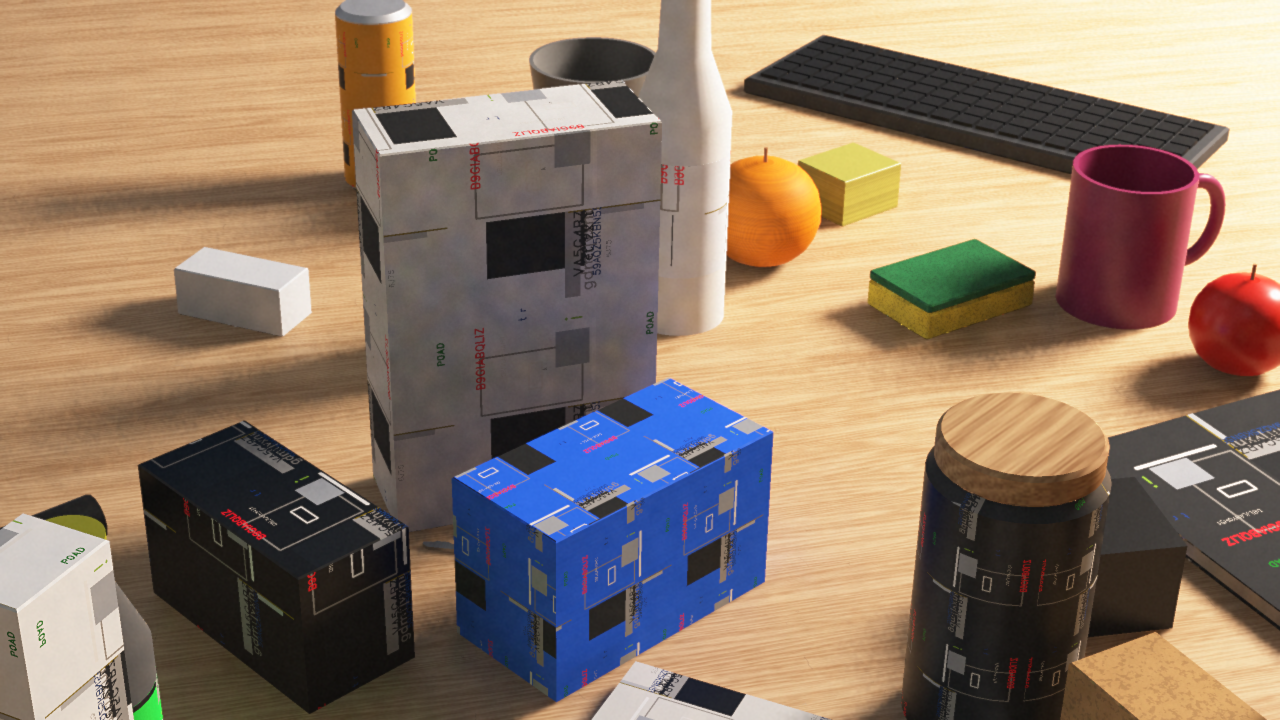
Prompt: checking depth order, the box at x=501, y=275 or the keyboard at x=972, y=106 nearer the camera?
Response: The box.

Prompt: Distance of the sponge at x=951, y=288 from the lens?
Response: 4.1ft.

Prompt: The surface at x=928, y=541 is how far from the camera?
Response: 2.8ft.

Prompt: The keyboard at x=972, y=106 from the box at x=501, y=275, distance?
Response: 2.2ft.

